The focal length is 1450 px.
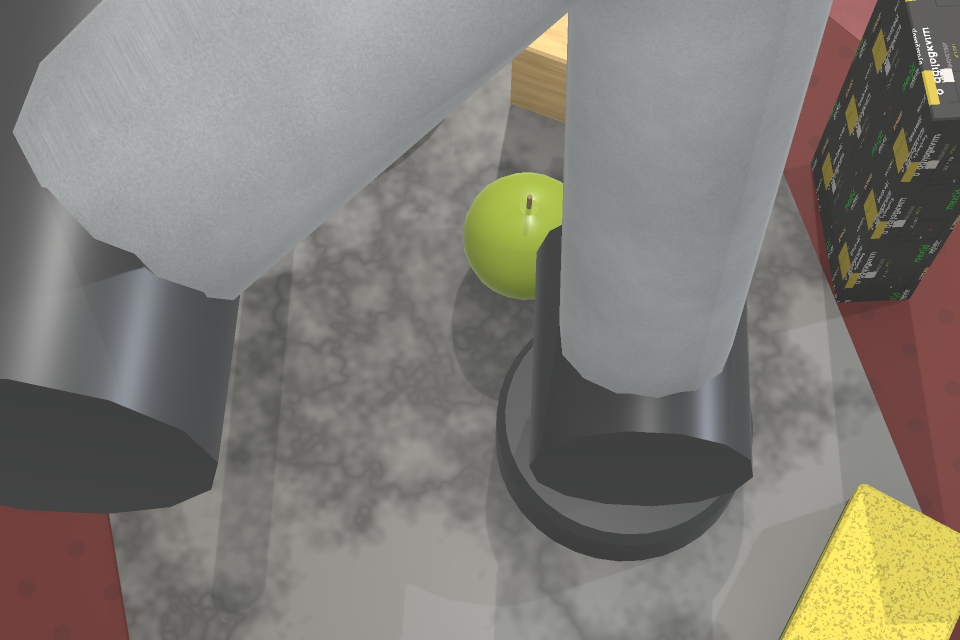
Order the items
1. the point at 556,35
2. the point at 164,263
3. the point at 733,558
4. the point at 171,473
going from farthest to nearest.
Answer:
the point at 556,35 > the point at 733,558 > the point at 171,473 > the point at 164,263

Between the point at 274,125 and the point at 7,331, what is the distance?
7.0 centimetres

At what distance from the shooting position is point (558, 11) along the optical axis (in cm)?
31.4

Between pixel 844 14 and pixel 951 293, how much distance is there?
4.309 feet

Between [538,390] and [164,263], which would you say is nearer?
[164,263]

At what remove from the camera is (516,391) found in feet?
2.28

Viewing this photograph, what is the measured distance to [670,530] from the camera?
2.187 feet

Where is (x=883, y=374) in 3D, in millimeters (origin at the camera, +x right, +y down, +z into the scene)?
(206, 28, 740)

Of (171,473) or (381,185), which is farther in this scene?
(381,185)

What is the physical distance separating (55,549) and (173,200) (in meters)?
0.43

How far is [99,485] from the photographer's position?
0.36 meters

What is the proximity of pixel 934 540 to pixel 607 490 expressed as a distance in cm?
16.4

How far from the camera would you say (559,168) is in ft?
2.58

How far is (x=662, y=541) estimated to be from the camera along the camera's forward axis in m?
0.67

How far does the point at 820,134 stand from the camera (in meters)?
0.80

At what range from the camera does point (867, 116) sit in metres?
0.69

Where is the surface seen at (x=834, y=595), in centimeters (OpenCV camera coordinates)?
(16.2, 12.6, 66.3)

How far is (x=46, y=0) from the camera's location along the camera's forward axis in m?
0.34

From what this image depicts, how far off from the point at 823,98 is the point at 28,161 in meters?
0.58

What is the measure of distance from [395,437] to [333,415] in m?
0.03

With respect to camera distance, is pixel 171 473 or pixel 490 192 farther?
pixel 490 192

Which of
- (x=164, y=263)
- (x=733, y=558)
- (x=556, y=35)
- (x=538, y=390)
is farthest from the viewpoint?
(x=556, y=35)

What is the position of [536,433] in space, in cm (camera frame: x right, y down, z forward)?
(2.3, 4.7, 60.2)
